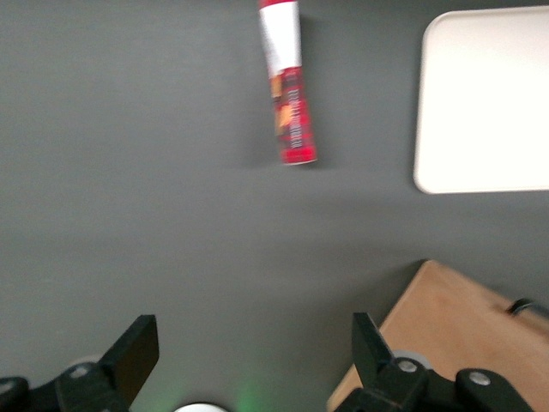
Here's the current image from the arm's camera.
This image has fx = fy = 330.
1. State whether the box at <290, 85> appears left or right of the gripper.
Right.
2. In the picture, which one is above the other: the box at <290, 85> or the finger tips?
The box at <290, 85>.
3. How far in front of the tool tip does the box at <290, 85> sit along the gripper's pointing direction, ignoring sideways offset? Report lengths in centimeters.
27.7 centimeters.
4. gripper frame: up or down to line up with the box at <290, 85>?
Up.
